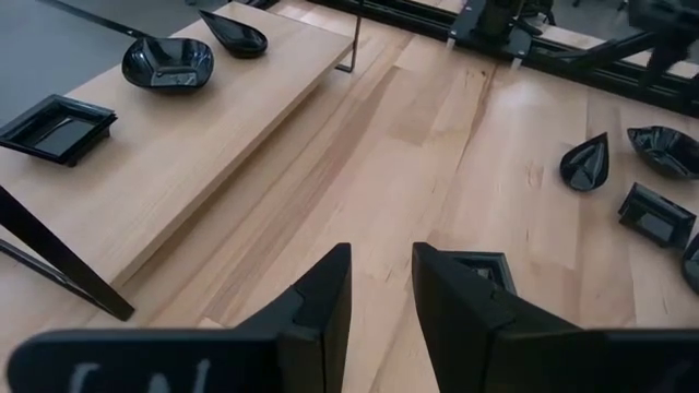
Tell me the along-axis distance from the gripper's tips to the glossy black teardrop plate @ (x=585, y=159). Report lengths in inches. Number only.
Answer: 11.8
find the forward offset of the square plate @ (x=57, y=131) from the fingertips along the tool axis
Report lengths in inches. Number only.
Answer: 7.9
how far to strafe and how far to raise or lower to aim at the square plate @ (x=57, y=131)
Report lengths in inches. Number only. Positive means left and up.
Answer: [10.2, 0.3]
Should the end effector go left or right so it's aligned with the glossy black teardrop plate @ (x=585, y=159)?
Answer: right
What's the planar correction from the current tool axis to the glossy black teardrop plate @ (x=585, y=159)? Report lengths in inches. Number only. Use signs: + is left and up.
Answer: [-10.1, -1.6]
